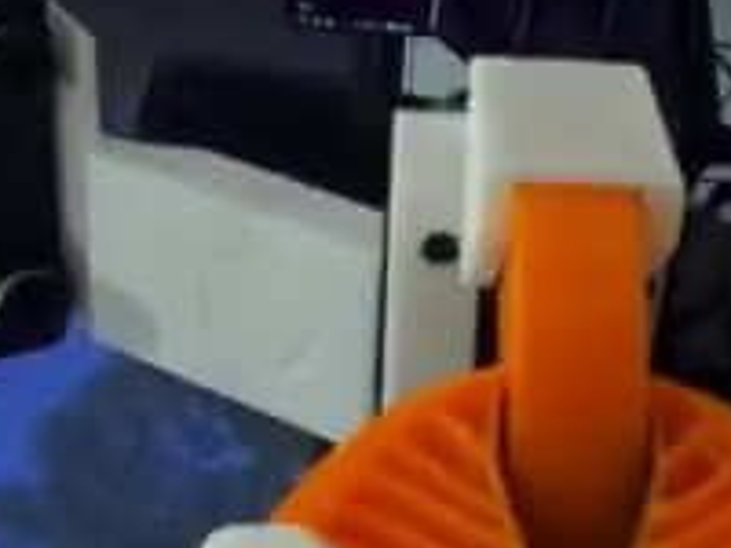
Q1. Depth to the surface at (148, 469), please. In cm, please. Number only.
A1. 259.9

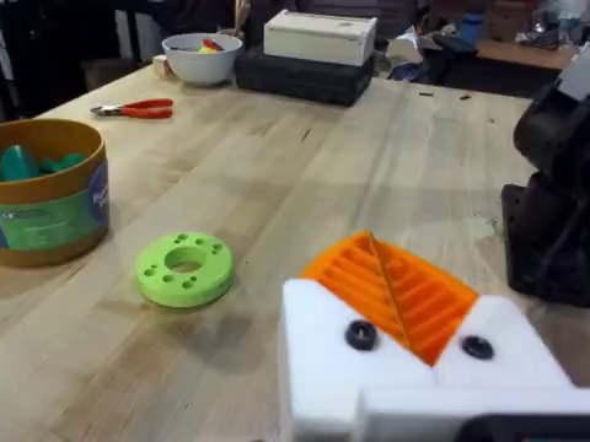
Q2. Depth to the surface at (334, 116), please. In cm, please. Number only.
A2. 76.7

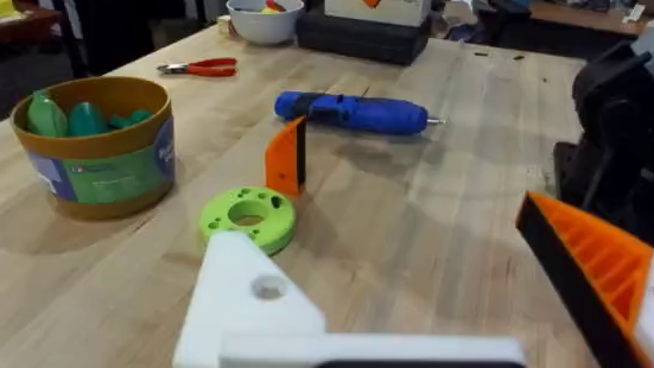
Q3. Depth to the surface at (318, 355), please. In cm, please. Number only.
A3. 10.1

